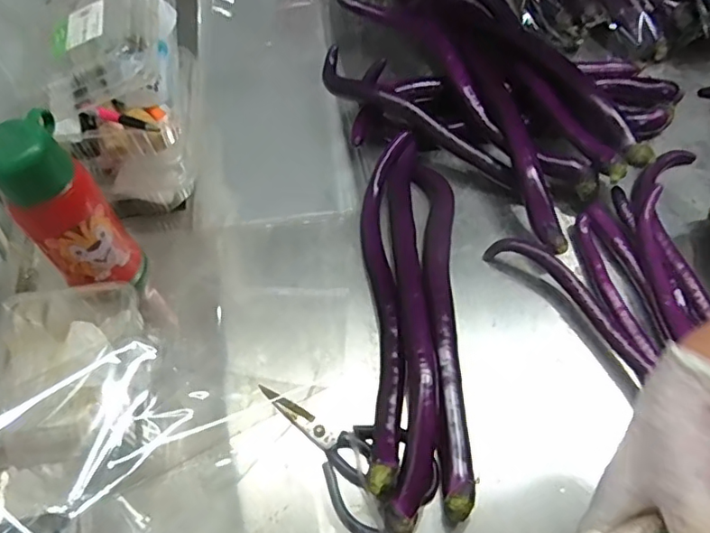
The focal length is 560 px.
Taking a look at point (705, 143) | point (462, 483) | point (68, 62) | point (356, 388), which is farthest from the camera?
point (705, 143)

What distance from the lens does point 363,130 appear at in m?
0.716

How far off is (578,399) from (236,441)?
1.120 ft

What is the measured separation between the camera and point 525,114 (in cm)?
73.9

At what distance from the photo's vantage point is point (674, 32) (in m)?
0.813

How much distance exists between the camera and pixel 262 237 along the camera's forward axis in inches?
26.04

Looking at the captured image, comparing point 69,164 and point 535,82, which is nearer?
point 69,164

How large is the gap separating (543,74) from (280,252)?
39.0 centimetres

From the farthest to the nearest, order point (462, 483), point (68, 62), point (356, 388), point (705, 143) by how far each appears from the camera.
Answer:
point (705, 143)
point (68, 62)
point (356, 388)
point (462, 483)

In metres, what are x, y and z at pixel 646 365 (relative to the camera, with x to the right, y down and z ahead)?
(0.284, 0.096, 0.543)

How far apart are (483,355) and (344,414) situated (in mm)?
160

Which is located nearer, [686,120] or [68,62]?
[68,62]

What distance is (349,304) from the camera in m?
0.616

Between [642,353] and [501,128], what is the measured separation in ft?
0.982

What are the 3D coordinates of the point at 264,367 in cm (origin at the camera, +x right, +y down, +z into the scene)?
(-9.2, 10.4, 57.6)

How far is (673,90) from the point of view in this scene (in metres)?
0.748

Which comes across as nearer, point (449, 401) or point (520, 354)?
point (449, 401)

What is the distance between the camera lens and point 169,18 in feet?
2.078

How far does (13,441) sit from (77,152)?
0.968ft

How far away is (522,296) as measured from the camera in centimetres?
61.1

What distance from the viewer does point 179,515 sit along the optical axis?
1.662 ft

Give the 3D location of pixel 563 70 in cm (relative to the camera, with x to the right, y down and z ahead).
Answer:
(25.2, -23.5, 69.1)

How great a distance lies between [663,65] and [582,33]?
0.127 meters
